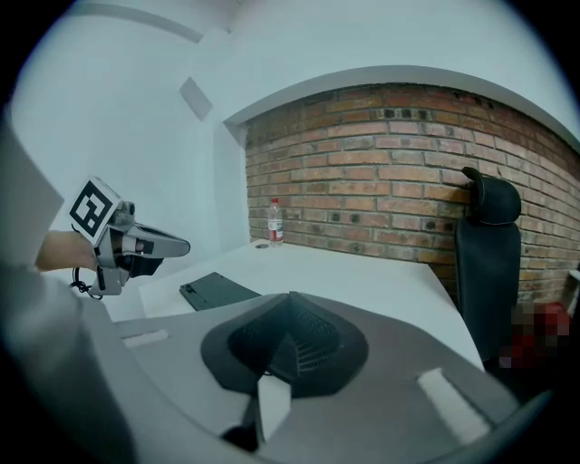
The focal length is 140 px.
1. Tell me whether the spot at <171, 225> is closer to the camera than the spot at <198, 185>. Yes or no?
Yes
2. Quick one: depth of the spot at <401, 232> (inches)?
Approximately 16.5 inches
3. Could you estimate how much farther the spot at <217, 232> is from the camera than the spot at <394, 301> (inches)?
Approximately 16.2 inches
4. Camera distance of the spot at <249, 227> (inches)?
Approximately 32.0 inches
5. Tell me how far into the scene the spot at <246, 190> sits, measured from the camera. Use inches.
Approximately 30.4 inches
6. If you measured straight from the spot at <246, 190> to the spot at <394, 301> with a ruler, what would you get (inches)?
Approximately 32.3 inches
